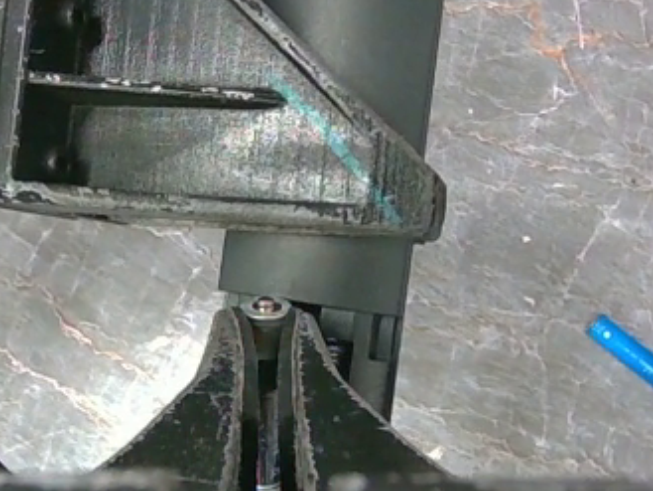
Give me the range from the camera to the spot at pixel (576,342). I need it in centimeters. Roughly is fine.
The depth is 32 cm.
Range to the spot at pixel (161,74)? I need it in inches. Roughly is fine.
The camera is 6 in from the spot at pixel (161,74).
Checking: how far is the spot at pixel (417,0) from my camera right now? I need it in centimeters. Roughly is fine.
Depth: 15 cm.
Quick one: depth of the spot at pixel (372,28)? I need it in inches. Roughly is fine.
The depth is 6 in.
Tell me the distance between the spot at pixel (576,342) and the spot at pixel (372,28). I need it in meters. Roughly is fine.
I get 0.21 m.
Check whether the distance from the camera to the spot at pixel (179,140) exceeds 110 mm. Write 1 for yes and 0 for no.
1
